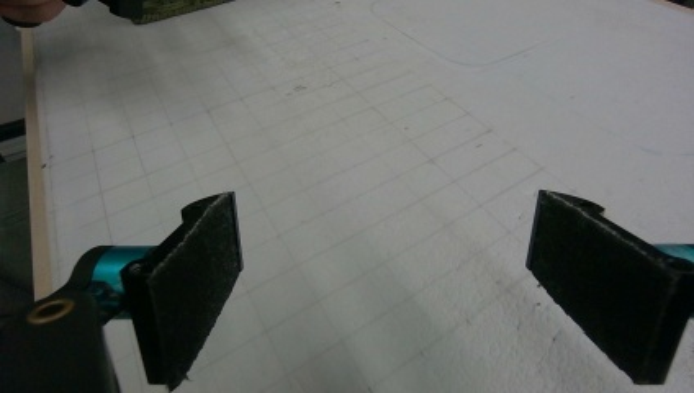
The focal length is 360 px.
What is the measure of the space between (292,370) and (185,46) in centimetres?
27.6

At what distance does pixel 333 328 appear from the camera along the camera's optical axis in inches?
5.61

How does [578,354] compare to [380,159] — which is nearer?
[578,354]

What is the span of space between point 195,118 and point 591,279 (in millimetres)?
229

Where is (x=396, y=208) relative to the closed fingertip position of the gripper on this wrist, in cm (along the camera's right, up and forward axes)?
(1.7, 0.0, 6.8)

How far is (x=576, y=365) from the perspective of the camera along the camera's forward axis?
131 mm

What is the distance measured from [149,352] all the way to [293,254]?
4.02 inches

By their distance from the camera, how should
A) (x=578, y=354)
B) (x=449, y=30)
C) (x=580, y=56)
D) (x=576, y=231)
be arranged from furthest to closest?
(x=449, y=30) > (x=580, y=56) > (x=578, y=354) > (x=576, y=231)

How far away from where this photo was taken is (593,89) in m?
0.243

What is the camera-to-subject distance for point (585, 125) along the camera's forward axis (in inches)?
8.61

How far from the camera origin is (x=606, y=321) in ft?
0.243

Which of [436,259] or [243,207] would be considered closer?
[436,259]

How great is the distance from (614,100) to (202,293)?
275mm

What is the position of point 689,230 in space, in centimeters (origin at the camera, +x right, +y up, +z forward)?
(16.3, -1.6, 16.8)

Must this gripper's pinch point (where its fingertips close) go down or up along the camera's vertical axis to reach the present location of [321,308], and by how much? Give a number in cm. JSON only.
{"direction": "down", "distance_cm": 4.0}

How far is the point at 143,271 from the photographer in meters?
0.062

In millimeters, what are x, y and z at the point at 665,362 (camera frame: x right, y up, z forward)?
(58, -30, 65)

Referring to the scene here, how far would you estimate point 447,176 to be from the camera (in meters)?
0.194

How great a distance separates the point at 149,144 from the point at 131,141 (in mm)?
13

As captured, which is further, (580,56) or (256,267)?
(580,56)

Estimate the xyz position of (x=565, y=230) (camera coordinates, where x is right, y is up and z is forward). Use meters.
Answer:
(0.053, -0.008, 0.085)

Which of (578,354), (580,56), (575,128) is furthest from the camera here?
(580,56)

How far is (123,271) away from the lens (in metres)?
0.064

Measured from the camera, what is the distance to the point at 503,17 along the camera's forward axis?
0.317 meters

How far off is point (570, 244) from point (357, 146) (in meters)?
0.141

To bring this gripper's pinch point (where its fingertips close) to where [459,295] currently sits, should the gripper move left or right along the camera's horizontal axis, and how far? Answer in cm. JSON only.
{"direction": "right", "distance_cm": 3.9}

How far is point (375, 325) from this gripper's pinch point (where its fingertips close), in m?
0.055
